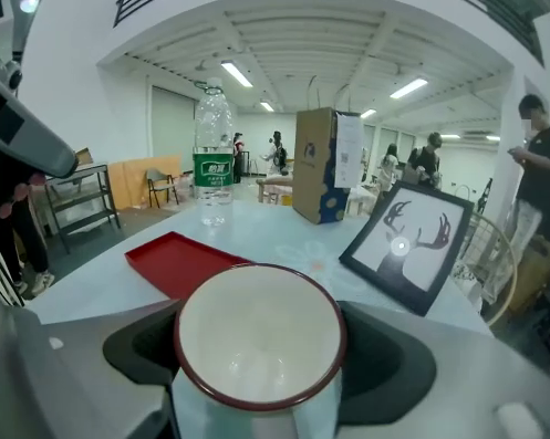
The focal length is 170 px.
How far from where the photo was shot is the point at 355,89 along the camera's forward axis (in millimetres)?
2963

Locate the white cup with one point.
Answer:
[259,353]

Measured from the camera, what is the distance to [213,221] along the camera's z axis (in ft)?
1.20

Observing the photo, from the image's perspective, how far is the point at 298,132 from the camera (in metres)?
0.41

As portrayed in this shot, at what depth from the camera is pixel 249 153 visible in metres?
5.20

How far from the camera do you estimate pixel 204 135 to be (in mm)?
300

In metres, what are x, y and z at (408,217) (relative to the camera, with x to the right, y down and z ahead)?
(0.221, -0.004, 0.238)

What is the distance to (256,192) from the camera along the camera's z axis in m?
4.18

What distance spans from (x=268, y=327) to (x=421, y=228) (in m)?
0.27

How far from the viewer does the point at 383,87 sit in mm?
2608

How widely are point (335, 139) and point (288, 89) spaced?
4520 millimetres

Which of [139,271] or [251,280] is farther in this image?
[139,271]

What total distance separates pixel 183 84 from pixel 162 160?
198.6 cm

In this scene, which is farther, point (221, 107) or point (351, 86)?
point (351, 86)

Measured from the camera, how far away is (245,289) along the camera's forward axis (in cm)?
9.0

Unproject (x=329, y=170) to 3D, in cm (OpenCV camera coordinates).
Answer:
(12.0, -10.8, 35.6)

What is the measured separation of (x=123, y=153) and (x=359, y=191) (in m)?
3.80

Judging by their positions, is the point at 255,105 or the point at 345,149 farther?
the point at 255,105
